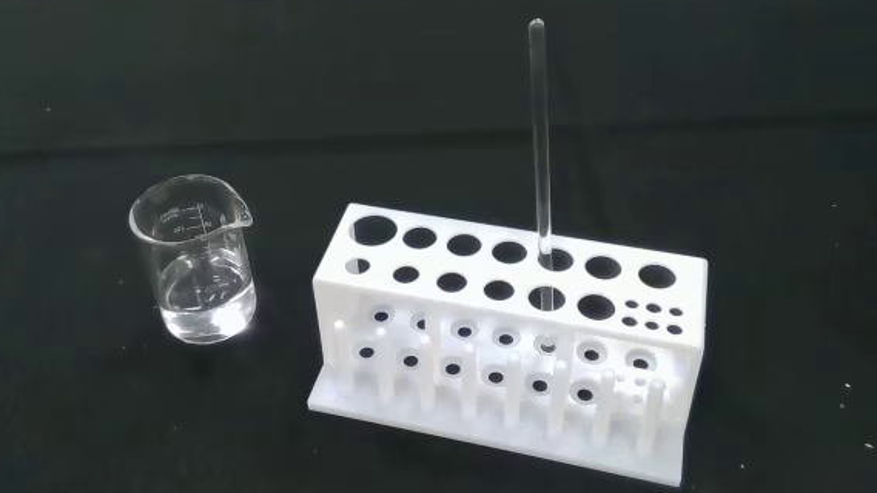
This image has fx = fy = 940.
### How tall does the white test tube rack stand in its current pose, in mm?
89 mm

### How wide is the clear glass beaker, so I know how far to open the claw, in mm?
61 mm

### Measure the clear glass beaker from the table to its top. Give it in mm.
94 mm

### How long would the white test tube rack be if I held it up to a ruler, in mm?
225 mm

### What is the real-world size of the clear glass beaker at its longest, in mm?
114 mm

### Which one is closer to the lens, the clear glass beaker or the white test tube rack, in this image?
the white test tube rack

